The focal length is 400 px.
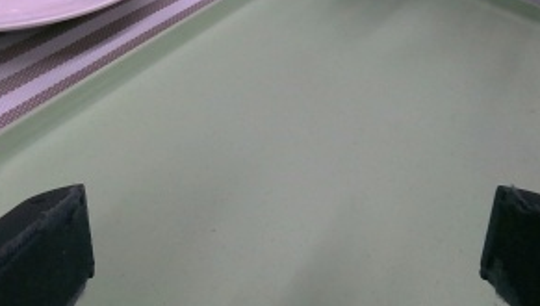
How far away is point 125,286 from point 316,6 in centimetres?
24.1

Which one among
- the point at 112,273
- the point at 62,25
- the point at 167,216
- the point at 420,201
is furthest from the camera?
the point at 62,25

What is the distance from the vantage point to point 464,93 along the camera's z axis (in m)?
0.263

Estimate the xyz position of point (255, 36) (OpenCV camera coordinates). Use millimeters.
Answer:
(-10, -77, 268)

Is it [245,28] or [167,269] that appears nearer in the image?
[167,269]

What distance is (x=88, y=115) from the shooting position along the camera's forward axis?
0.201 metres

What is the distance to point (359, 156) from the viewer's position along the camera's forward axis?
0.699 feet

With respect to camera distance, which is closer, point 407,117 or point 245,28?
point 407,117

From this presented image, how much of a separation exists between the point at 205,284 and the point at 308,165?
0.262ft

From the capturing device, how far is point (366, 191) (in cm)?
19.8

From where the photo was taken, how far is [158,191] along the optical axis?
17.9 centimetres

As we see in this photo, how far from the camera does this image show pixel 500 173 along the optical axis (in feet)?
0.725

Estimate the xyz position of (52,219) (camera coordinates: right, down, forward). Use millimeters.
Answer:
(-40, 12, 71)

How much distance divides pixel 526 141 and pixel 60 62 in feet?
0.899

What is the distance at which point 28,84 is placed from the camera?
0.213 metres

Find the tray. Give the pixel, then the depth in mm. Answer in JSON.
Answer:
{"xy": [340, 136], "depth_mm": 221}

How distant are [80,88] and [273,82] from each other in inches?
4.17

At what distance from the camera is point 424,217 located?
0.193 meters
